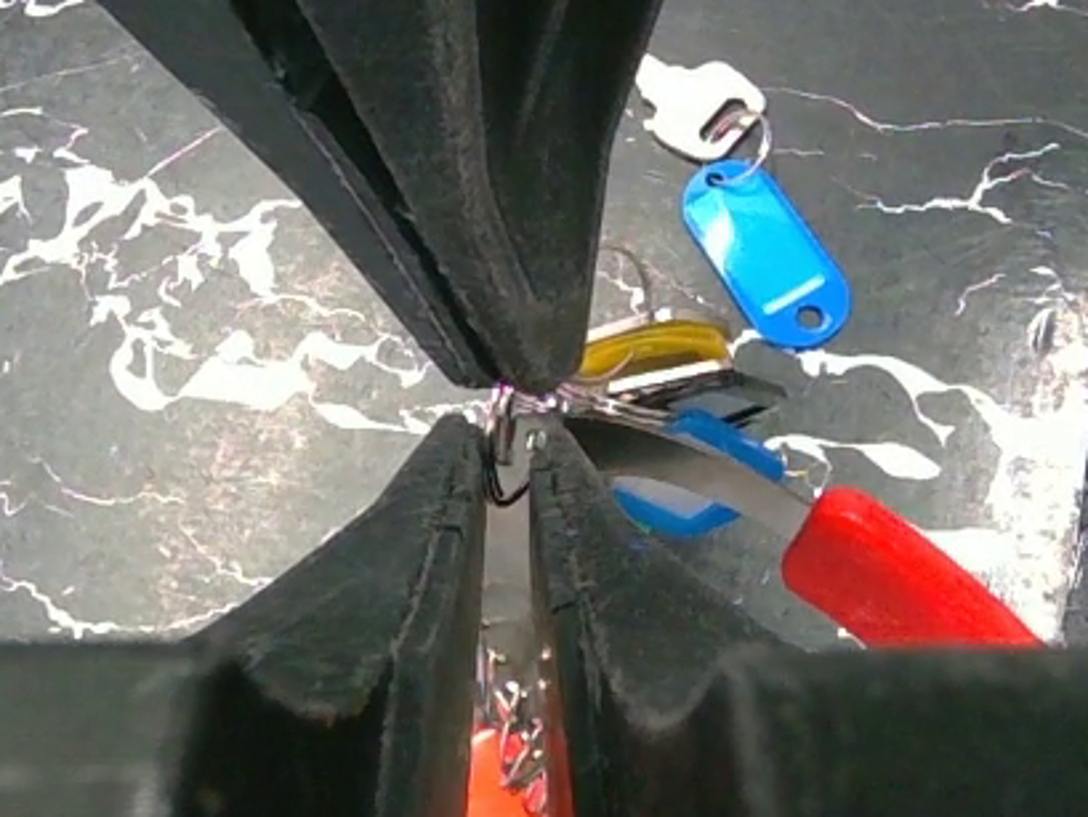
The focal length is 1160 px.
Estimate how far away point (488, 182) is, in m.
0.101
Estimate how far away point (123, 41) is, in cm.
31.4
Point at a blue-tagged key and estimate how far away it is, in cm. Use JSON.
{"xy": [772, 264], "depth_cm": 25.2}
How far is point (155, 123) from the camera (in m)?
0.301
